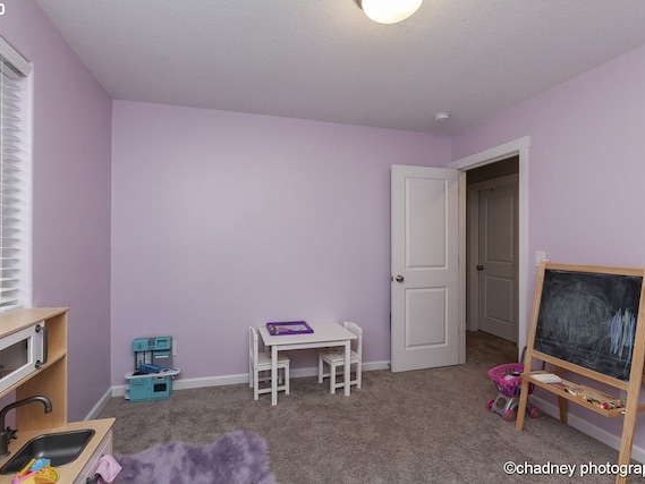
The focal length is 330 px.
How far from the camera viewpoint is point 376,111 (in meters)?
3.00

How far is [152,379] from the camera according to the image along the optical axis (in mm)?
2630

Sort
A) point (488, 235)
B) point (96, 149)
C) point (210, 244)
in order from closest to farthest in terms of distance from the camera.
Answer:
point (96, 149) → point (210, 244) → point (488, 235)

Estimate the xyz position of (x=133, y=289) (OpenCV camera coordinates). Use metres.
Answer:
(-1.59, 0.40, 2.75)

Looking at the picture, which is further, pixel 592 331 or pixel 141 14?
pixel 592 331

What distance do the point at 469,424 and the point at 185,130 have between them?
3.19m

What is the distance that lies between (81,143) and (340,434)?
2.57 meters

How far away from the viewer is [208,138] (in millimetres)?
2912

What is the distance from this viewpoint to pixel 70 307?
6.65 feet

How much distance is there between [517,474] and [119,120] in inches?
145

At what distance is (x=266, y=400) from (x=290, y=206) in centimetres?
167

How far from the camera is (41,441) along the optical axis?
129 cm

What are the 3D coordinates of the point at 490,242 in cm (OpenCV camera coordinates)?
(235, 0, 474)

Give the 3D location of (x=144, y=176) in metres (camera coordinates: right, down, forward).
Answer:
(-1.50, -0.55, 2.77)

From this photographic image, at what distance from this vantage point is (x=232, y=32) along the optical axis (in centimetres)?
186

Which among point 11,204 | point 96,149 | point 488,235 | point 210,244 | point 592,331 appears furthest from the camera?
point 488,235

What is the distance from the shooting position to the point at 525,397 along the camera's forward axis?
2291mm

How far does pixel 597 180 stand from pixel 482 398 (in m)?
1.82

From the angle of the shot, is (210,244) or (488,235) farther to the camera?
(488,235)

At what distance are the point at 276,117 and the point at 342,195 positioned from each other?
0.97 metres

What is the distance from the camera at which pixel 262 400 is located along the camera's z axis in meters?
2.65

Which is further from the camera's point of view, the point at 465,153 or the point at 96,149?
the point at 465,153

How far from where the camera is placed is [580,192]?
7.63 feet
